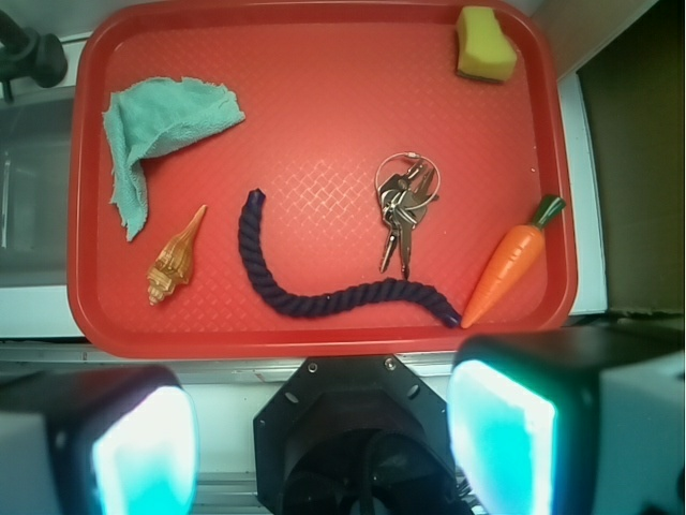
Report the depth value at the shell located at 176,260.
That's 25.8 centimeters.
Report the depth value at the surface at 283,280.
That's 28.6 centimeters.
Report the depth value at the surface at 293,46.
That's 30.1 centimeters.
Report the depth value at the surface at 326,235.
That's 29.0 centimeters.
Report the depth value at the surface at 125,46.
That's 29.8 centimeters.
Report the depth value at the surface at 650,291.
That's 26.8 centimeters.
